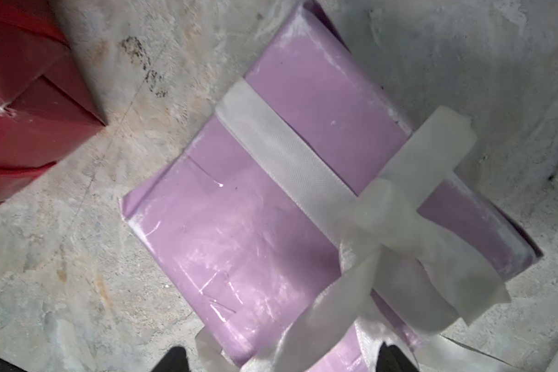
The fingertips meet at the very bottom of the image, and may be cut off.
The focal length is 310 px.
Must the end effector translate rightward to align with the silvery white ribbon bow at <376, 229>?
Yep.
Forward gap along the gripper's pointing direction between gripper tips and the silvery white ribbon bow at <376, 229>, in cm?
That'd be 4 cm.
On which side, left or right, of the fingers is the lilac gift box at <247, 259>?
Easy: left.
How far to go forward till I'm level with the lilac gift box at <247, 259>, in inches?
Roughly 2 in ahead of the tips.
